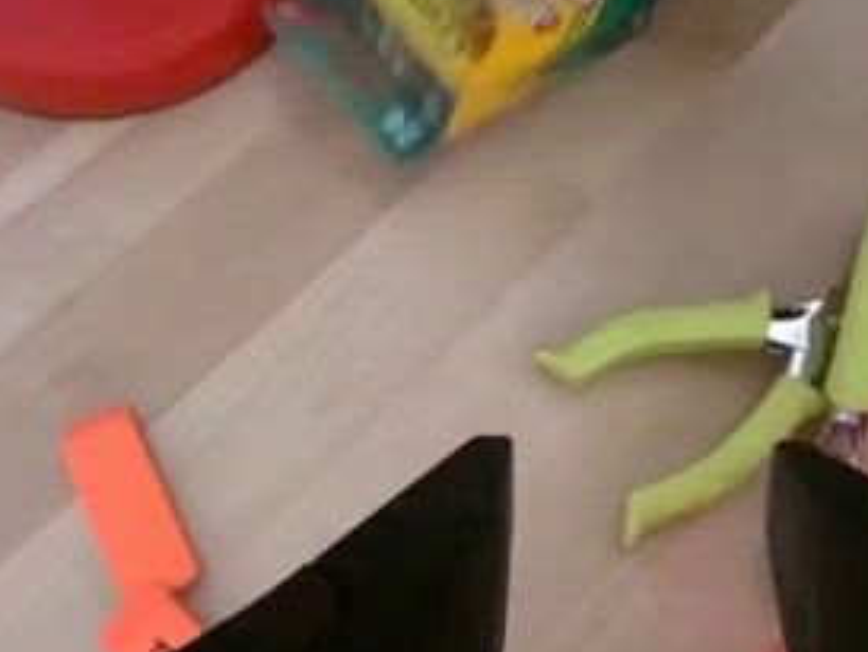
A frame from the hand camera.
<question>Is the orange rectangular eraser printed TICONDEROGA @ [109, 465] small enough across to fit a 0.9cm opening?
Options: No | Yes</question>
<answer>No</answer>
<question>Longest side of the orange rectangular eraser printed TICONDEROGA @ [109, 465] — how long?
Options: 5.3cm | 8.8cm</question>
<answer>5.3cm</answer>
